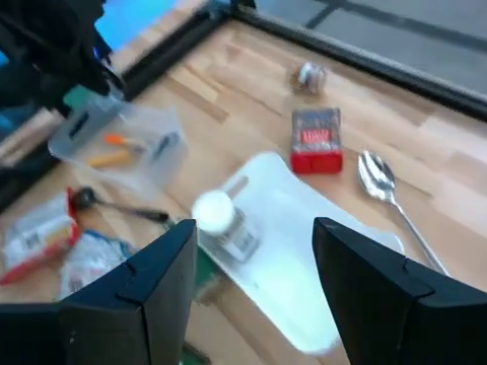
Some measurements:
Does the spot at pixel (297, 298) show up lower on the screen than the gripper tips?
Yes.
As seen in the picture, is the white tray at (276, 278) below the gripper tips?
Yes.
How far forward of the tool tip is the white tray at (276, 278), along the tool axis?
23 cm in the pointing direction.
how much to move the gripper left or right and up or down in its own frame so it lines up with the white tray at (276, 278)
It's 4 cm to the right and 19 cm down.
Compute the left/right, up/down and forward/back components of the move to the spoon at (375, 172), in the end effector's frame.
The hand-frame displacement from the fingertips to the spoon at (375, 172) is 17 cm to the right, 8 cm down and 29 cm forward.
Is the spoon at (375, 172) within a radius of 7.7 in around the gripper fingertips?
No.
